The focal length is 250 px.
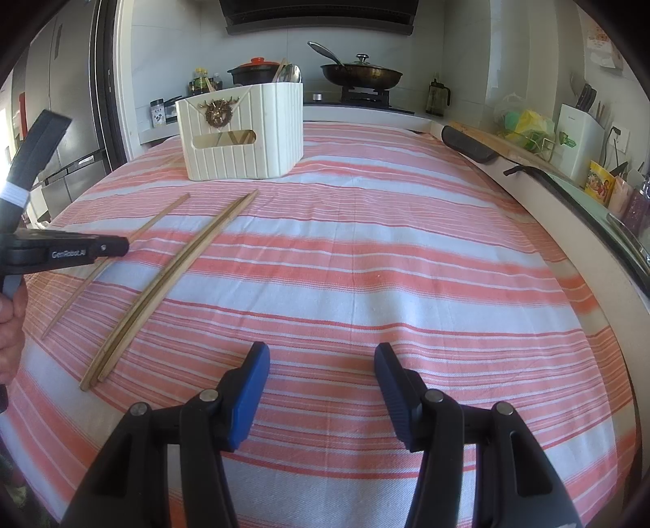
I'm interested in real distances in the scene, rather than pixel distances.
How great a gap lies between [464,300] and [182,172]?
0.42 m

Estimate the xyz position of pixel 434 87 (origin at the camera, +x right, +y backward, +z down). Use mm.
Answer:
(529, -811, -902)

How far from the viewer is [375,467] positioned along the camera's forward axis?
8.1 centimetres

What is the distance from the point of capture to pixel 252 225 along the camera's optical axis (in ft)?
0.70

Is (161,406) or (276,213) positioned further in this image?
(276,213)

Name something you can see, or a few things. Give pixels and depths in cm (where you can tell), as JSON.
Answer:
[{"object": "pan", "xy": [360, 75], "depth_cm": 65.0}, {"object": "basket", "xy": [243, 134], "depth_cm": 25.7}, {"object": "black-edged counter", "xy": [569, 195]}, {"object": "pot", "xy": [254, 70], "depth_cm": 67.8}]

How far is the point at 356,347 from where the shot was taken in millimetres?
128

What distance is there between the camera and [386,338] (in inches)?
5.16

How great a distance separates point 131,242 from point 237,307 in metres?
0.16

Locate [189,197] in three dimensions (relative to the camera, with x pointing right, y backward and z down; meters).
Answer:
(-0.158, -0.259, -0.100)

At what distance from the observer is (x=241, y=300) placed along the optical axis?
151 millimetres

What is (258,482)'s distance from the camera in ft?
0.25

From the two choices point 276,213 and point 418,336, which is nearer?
point 418,336

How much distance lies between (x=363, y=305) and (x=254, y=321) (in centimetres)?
6.5

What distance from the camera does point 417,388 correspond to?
0.257 ft

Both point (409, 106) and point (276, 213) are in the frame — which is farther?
point (409, 106)

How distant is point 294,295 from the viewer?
0.15m

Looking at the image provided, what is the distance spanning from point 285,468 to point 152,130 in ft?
3.38
